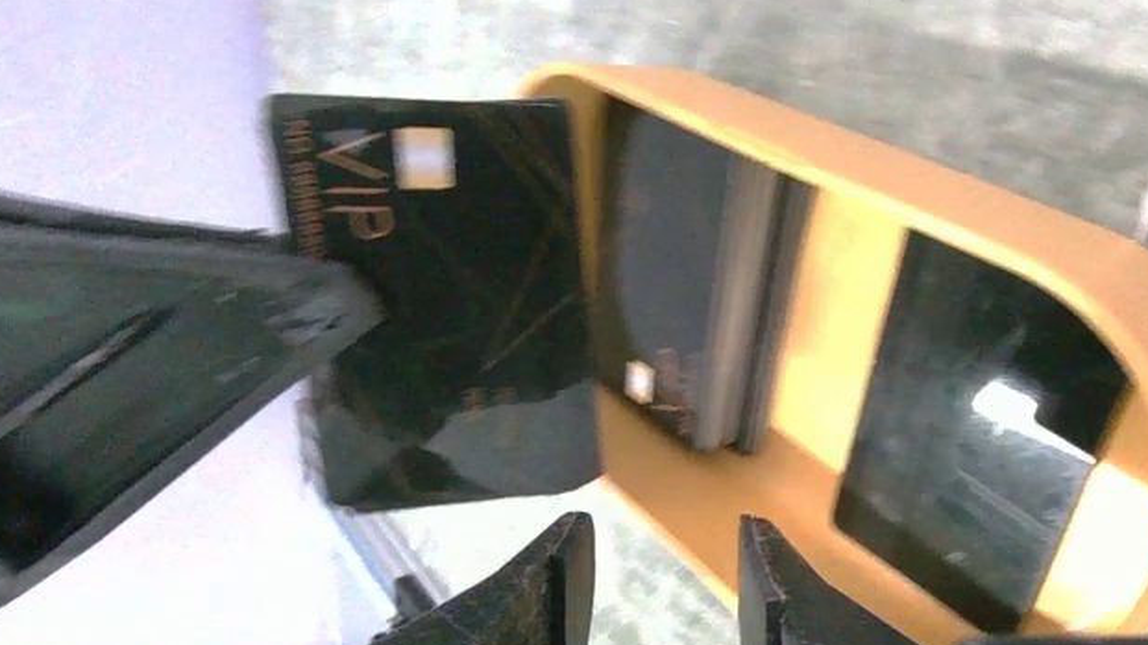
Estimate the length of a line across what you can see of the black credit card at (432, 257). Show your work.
True span ≈ 8.4 cm
Edges: (417, 100), (456, 501)
Span in the image = √((456 - 417)² + (501 - 100)²) = 403 px
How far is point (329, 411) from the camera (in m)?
0.166
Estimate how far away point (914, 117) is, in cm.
17.1
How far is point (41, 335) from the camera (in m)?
0.138
